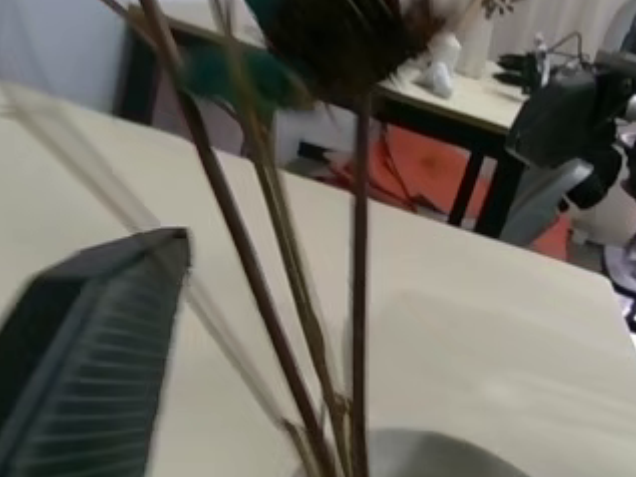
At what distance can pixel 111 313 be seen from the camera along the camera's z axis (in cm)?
7.6

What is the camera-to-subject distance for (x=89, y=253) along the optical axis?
0.091 metres

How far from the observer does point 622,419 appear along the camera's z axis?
1.460ft

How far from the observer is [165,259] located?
9.4 centimetres

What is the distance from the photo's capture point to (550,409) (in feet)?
1.426

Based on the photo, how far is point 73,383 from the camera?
68 mm

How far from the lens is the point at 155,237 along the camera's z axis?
0.098 metres

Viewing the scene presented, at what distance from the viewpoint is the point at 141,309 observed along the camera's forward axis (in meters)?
0.085

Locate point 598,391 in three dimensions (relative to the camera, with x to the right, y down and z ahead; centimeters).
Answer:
(17.3, 9.5, 47.4)

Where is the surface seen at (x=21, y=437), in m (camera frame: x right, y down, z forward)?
(-0.022, 0.015, 0.062)

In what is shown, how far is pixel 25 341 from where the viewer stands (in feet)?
0.231
